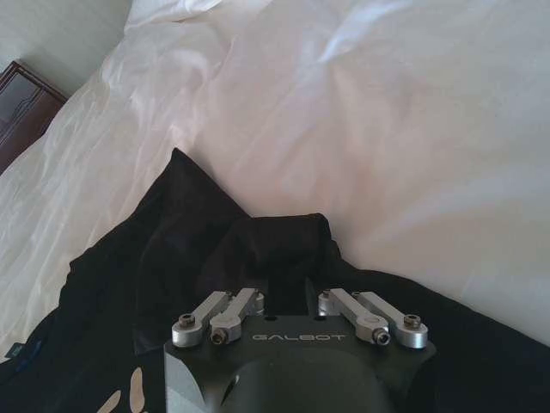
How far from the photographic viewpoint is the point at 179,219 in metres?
0.29

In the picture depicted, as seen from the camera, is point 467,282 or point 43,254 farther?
point 43,254

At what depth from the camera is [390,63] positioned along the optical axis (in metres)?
0.25

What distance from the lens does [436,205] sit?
17.5cm

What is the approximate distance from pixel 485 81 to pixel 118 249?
13.71 inches

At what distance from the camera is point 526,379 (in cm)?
12.2

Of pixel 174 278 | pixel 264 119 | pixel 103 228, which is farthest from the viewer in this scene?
pixel 103 228

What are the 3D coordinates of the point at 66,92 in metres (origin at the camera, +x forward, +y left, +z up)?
(2.852, 1.755, 1.000)

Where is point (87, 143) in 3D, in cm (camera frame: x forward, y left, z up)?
(67.3, 37.1, 13.3)

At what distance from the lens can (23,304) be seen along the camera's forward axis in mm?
440

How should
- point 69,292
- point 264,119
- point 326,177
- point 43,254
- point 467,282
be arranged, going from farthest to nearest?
point 43,254 > point 69,292 > point 264,119 > point 326,177 > point 467,282

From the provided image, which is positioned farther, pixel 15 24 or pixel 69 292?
pixel 15 24

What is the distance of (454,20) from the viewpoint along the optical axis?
227mm

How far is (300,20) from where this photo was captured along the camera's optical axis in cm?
36.3

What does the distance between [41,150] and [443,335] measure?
120.3 centimetres

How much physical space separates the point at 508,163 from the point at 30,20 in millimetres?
3432

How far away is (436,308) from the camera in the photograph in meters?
0.15

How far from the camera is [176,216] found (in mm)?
299

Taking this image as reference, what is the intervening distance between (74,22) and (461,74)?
11.020ft

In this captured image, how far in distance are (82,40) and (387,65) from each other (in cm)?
329.4

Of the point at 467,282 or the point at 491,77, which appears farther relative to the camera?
the point at 491,77

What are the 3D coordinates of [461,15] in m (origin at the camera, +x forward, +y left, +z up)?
(0.225, -0.128, 0.131)

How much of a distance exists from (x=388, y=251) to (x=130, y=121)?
1.761 ft
